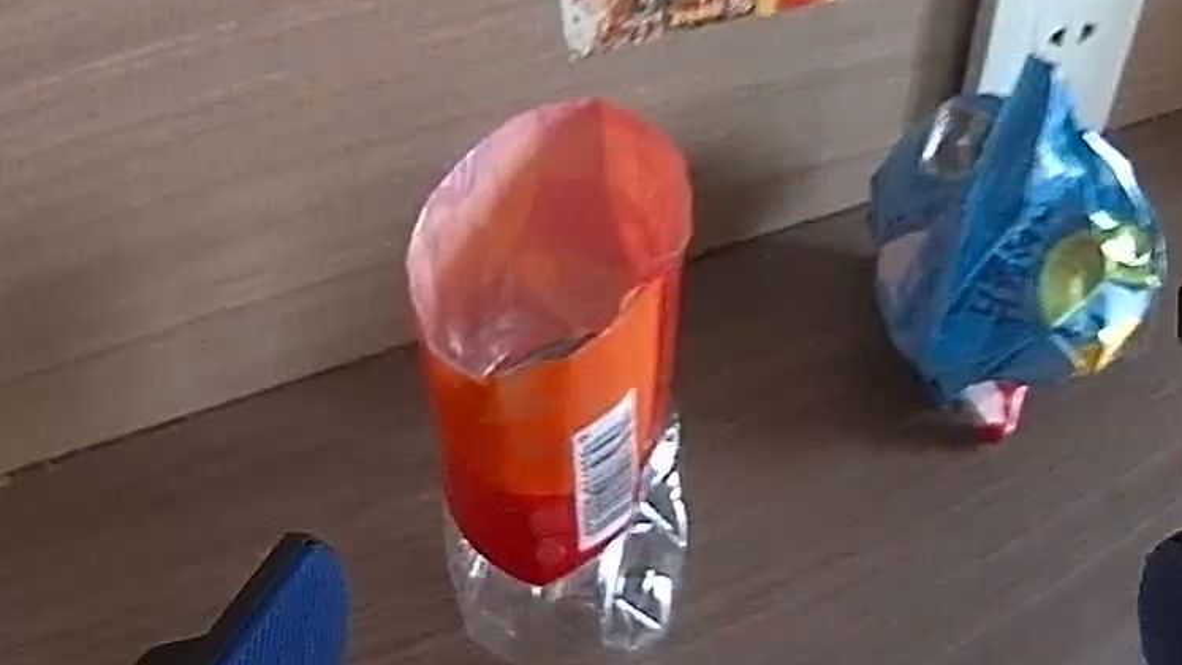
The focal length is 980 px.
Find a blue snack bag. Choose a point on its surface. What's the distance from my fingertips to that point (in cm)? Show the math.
Where the fingertips would meet: at (731, 535), depth ~ 13.1 cm
Blue snack bag: at (1018, 241), depth ~ 24.5 cm
Ahead = object depth - fingertip depth = 24.5 - 13.1 = 11.4 cm
Right of the fingertips ~ 7.4 cm
Down from the fingertips ~ -4.5 cm
Total distance = sqrt(ahead**2 + right**2 + down**2) = sqrt(11.4**2 + 7.4**2 + (-4.5)**2) = 14.3 cm
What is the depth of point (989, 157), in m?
0.229
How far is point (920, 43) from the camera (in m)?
0.303
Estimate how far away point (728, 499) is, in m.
0.240
